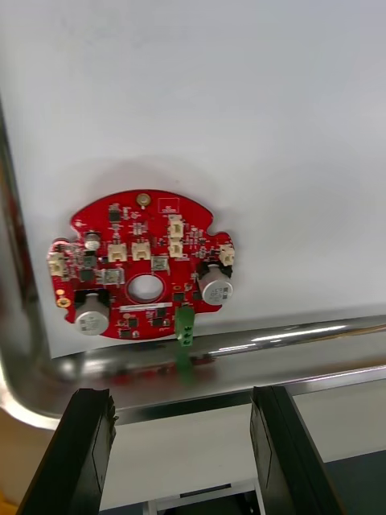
What's the camera's distance to the round red circuit board near (140,265)? (Unit: centimeters) Leave out the unit.
15.8
For my lab report, what is the width of the round red circuit board near (140,265)? (Unit: centimeters) Leave out the unit.
8.9
